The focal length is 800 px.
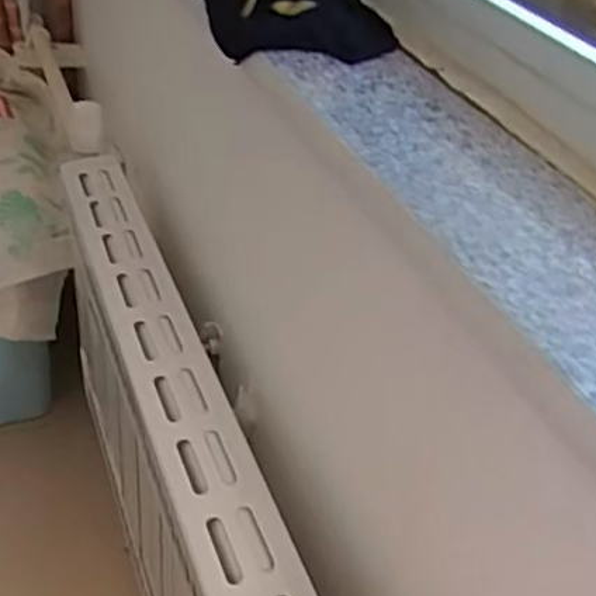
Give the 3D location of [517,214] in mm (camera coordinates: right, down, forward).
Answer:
(100, -38, 364)

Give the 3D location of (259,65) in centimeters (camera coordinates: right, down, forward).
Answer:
(-2.4, -14.4, 49.4)

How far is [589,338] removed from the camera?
299 millimetres

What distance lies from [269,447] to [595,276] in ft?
1.274

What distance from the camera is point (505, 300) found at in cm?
31.5

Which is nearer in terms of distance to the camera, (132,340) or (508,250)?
(508,250)

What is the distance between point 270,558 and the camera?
1.552 ft

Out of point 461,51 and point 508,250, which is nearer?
point 508,250

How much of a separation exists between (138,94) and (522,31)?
0.559 metres

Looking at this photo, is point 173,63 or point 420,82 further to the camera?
point 173,63

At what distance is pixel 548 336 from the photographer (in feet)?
0.988

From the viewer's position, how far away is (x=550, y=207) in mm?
374

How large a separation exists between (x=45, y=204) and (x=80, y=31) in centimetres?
27.2

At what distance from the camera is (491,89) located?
475mm

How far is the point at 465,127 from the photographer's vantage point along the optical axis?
43.7cm

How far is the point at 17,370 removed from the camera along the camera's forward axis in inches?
40.70

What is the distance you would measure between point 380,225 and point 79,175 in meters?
0.453

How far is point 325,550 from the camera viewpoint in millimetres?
665

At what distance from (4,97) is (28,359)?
37.9 centimetres

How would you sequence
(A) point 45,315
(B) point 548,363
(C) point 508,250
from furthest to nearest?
(A) point 45,315, (C) point 508,250, (B) point 548,363

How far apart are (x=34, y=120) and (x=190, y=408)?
2.249ft

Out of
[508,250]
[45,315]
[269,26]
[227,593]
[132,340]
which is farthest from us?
[45,315]

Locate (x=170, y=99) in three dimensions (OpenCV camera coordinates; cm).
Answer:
(-12.5, -19.5, 78.1)
